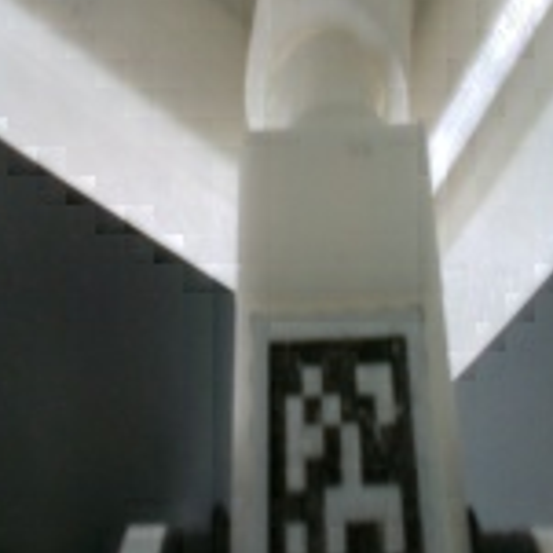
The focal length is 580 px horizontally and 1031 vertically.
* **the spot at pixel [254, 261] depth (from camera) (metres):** 0.08
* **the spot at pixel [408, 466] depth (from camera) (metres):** 0.07
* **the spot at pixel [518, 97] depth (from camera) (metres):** 0.11
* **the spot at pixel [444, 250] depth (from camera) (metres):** 0.13
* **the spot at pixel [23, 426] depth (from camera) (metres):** 0.28
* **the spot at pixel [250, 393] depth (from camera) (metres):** 0.08
